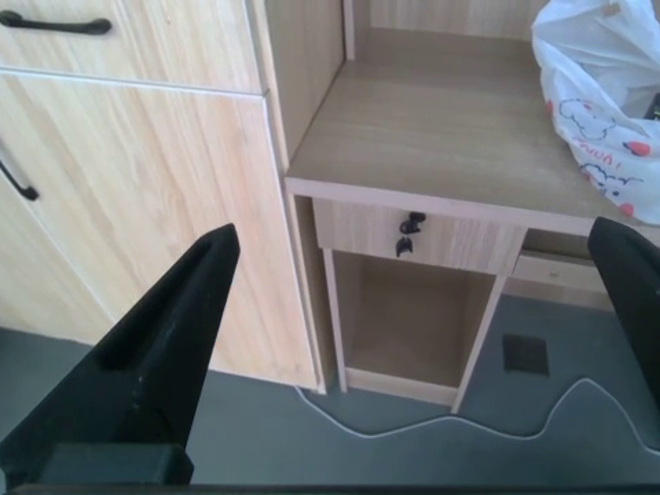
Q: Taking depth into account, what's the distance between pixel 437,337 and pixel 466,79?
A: Estimated: 560 millimetres.
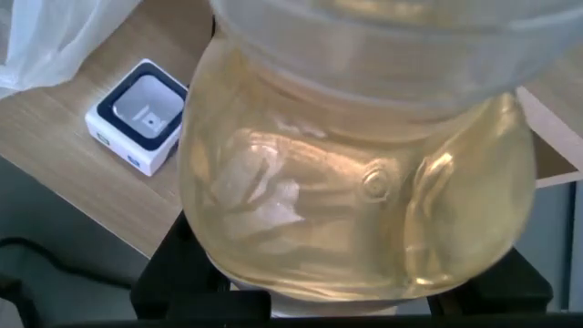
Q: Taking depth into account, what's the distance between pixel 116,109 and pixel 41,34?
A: Estimated: 106 millimetres.
